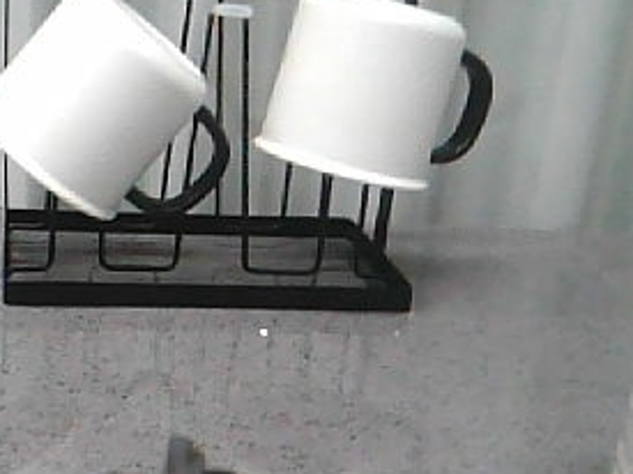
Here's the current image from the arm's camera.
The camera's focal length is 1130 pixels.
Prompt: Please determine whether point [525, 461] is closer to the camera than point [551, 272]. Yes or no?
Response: yes

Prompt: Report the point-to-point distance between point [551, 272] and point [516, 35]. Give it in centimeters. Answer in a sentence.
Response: My estimate is 17.8 cm.

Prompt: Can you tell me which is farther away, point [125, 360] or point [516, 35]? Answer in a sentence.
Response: Point [516, 35] is more distant.

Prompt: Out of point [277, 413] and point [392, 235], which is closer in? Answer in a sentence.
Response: Point [277, 413] is the nearer one.

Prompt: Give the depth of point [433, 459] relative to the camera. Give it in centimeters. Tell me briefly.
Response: Depth: 48.8 cm.

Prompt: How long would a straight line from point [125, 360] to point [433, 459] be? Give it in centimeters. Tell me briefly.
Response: Around 15.5 cm, point to point.

